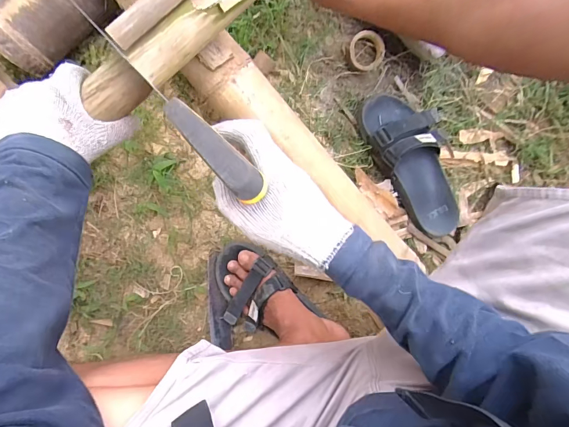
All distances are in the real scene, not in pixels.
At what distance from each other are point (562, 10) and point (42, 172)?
0.514 meters

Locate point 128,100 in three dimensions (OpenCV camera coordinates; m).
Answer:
(-0.190, -0.137, 0.439)

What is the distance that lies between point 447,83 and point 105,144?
1.901ft

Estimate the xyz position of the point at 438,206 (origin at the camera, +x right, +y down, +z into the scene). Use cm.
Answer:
(28.1, -1.3, 66.0)

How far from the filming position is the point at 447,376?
0.298 metres

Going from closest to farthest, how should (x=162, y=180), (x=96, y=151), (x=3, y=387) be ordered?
(x=3, y=387), (x=96, y=151), (x=162, y=180)

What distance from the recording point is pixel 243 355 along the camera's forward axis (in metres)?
0.417

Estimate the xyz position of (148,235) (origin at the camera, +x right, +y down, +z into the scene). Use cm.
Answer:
(-24.4, 3.9, 64.9)

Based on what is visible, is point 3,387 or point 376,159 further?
point 376,159

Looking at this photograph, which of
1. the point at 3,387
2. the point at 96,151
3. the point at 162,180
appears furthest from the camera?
the point at 162,180

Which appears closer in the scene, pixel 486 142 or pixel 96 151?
pixel 96 151

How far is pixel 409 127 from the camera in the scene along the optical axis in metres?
0.613

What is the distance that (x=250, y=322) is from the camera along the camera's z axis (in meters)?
0.634

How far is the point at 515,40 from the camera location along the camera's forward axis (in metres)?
0.347

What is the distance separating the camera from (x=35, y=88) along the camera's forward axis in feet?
1.288

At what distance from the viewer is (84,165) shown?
0.416 metres

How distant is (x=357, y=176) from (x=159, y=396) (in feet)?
1.465

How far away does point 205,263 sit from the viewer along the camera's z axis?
26.05 inches

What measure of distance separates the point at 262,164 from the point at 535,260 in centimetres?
28.0

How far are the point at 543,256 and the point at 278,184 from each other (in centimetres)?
26.4

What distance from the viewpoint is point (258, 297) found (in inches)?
24.02

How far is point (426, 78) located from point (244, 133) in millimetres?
462

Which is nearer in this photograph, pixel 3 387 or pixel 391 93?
pixel 3 387
